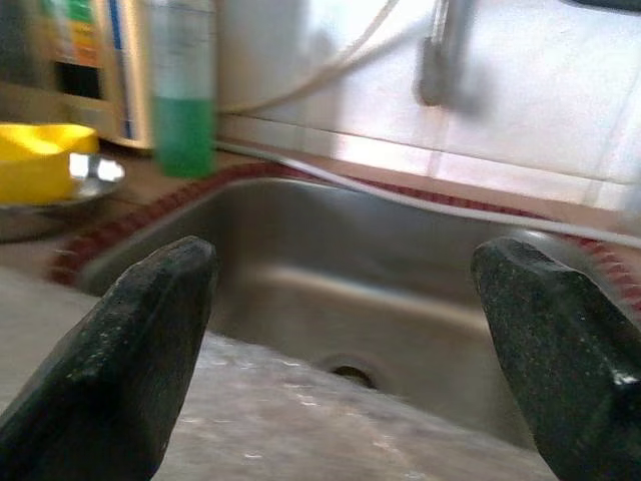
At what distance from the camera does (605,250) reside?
38.1 cm

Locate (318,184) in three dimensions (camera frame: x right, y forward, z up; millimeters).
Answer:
(4, 495, 60)

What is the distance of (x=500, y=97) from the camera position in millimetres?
474

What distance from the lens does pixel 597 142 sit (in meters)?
0.46

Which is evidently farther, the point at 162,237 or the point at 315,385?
the point at 162,237

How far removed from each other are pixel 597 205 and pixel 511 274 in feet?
1.65

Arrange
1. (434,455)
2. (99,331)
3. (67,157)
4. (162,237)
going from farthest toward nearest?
(162,237) > (67,157) > (434,455) > (99,331)

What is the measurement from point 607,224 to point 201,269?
0.49 meters

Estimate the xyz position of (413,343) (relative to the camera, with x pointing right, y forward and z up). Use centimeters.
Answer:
(11.2, 46.5, -12.5)

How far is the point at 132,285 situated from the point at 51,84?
1.571ft

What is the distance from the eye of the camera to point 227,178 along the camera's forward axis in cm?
47.3

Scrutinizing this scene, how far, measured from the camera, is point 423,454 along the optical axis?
5.61 inches

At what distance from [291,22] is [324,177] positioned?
204 millimetres

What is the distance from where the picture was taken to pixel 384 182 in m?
0.49

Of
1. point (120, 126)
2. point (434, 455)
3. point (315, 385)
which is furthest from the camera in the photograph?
point (120, 126)

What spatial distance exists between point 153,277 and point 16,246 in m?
0.27

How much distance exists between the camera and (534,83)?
0.46 m

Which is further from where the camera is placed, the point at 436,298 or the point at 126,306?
the point at 436,298

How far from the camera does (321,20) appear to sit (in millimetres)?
501

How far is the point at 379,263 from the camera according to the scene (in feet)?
1.65

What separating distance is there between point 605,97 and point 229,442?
1.684 feet

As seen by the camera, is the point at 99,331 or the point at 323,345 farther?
the point at 323,345

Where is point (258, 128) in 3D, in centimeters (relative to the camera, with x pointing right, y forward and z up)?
(-8.1, 58.0, 15.1)
